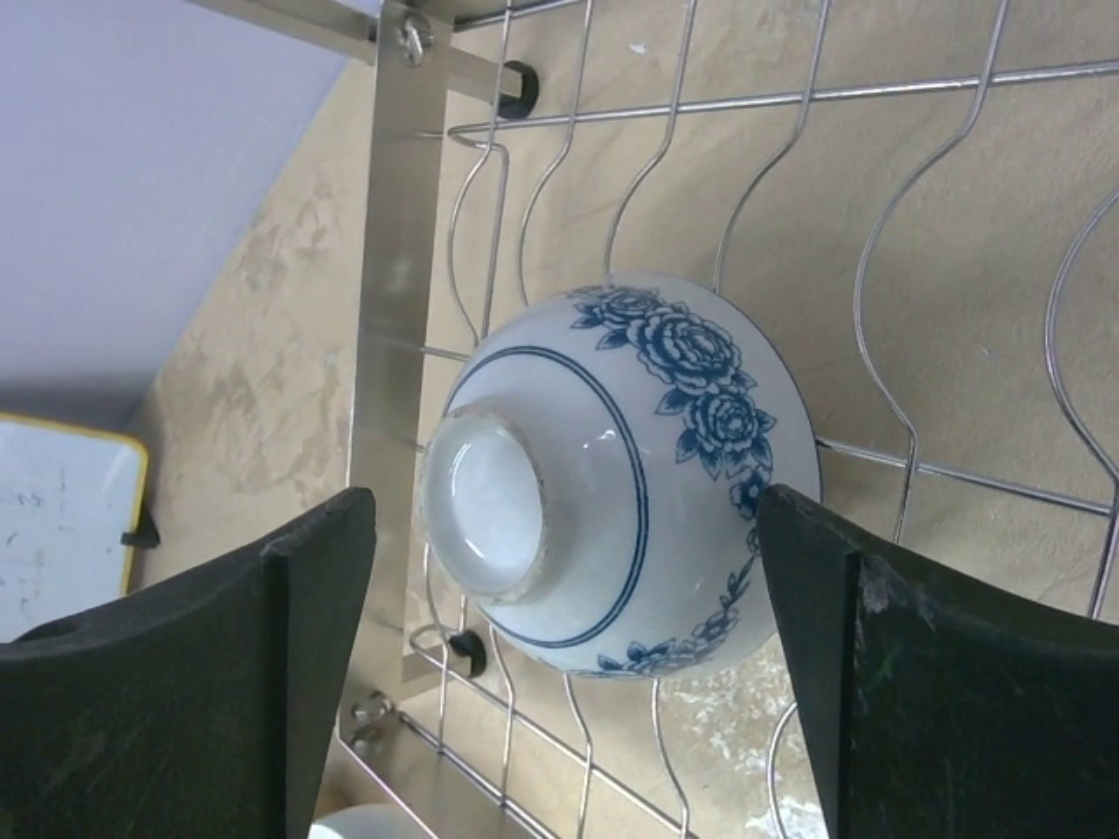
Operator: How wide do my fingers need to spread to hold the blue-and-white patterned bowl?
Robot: 7.7 cm
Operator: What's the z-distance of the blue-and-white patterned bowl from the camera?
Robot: 15.0 cm
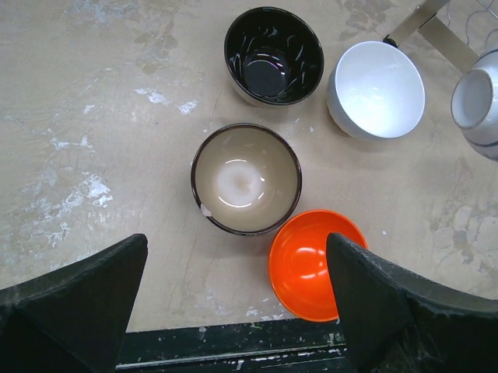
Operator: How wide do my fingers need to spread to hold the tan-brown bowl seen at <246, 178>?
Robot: 11.1 cm
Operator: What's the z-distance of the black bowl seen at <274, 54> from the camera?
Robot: 36.8 cm
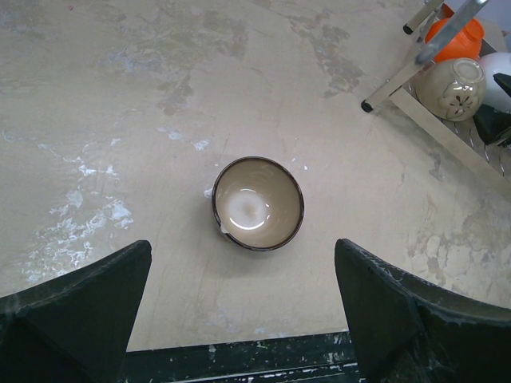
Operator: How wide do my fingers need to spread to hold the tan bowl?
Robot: 11.1 cm
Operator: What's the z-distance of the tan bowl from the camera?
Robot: 40.8 cm
